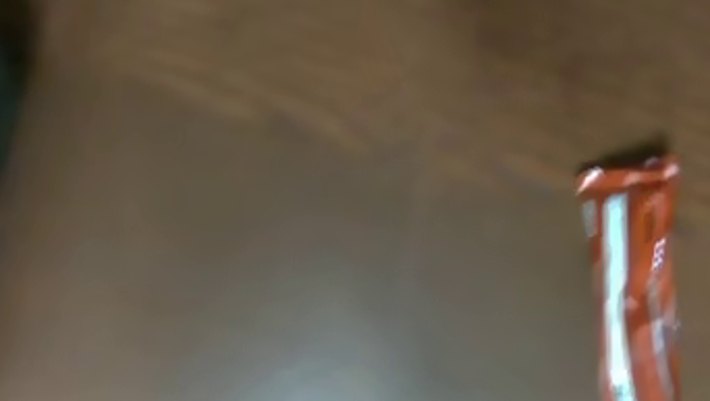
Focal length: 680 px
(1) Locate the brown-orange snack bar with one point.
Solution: column 634, row 327
